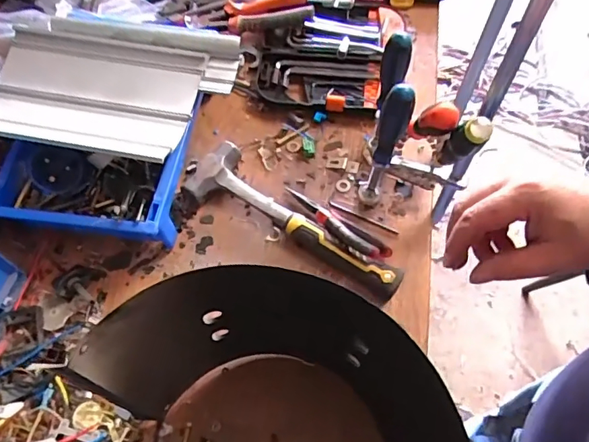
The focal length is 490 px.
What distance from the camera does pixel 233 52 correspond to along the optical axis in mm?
629

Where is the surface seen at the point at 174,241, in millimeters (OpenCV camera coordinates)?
(-152, 26, 623)

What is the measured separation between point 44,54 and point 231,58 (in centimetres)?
23.2

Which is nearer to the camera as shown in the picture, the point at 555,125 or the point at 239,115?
the point at 239,115

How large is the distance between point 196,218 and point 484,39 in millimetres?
391

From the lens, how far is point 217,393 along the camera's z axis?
54.5cm

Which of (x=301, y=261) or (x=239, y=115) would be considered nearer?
(x=301, y=261)

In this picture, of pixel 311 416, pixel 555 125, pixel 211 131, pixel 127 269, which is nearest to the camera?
pixel 311 416

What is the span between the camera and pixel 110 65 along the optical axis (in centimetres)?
60.3

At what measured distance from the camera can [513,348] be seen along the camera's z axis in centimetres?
119.0

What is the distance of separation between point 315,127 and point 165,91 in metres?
0.22

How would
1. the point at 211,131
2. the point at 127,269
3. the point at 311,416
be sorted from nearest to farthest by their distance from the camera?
the point at 311,416 → the point at 127,269 → the point at 211,131

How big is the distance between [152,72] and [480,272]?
0.46 metres

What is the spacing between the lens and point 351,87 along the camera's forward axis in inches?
28.31

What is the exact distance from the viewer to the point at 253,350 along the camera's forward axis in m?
0.56

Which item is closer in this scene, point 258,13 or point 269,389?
point 269,389

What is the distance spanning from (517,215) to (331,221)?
0.976 ft

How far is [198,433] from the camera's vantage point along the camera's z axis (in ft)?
1.72

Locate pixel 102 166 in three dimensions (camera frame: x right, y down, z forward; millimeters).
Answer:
(-229, -66, 584)

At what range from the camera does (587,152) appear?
1.35 meters

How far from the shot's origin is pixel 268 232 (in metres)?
0.63

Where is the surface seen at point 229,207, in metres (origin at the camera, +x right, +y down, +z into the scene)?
(-0.086, -0.017, 0.648)

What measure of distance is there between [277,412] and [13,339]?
1.020 feet
